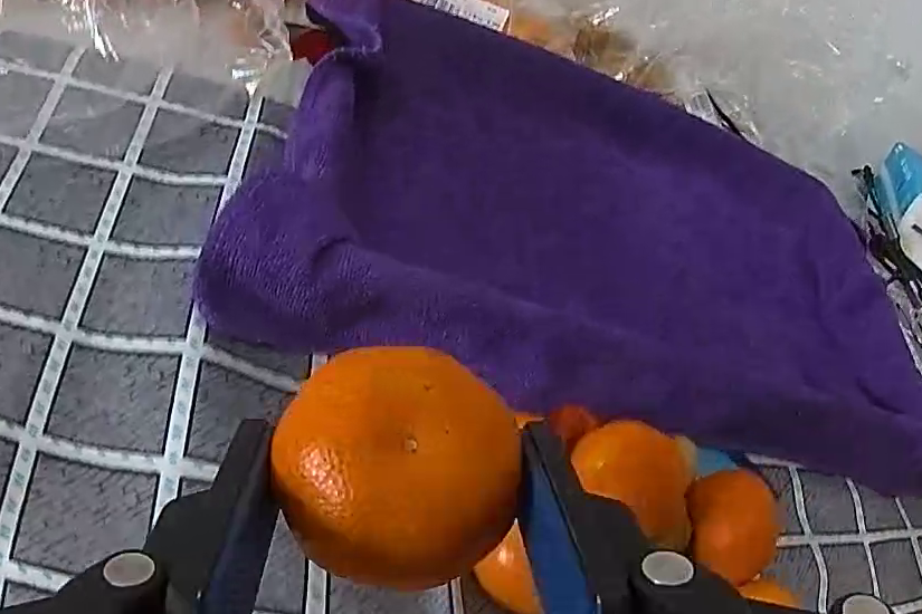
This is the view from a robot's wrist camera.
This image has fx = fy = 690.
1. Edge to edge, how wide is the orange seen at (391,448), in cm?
Something like 4.0 centimeters.
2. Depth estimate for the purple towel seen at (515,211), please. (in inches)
About 12.2 inches.
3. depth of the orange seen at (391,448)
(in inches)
I'd say 4.0 inches.
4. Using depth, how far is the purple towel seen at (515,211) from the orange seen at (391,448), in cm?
Looks like 22.1 centimeters.
